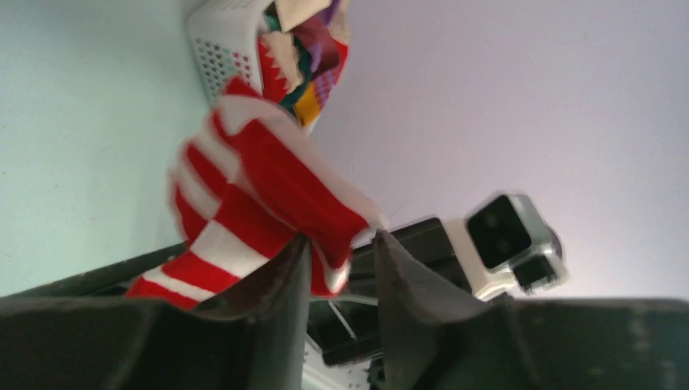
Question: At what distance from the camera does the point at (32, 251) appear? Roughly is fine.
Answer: approx. 287 millimeters

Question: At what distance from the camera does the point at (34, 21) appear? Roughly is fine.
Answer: approx. 248 millimeters

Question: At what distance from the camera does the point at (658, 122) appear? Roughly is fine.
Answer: approx. 655 millimeters

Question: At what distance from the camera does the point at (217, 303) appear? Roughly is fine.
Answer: approx. 75 millimeters

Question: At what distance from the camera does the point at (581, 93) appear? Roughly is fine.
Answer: approx. 673 millimeters

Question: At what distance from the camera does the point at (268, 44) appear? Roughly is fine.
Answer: approx. 438 millimeters

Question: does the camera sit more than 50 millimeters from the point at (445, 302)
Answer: yes

